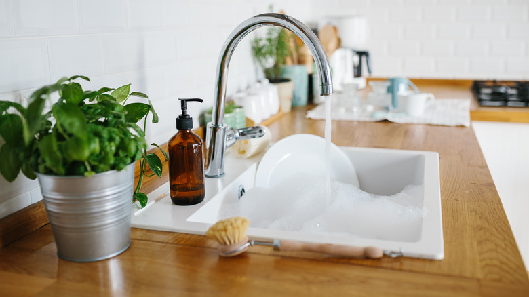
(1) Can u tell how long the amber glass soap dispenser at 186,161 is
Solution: 0.18 m
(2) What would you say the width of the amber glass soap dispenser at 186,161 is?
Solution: 0.06 m
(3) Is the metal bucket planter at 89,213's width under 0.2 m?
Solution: yes
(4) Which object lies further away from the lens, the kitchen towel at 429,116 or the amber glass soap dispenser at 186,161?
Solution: the kitchen towel
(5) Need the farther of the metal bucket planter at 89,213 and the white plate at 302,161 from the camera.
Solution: the white plate
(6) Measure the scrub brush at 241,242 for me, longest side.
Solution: 0.26 m
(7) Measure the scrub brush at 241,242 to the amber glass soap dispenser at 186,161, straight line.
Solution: 0.22 m
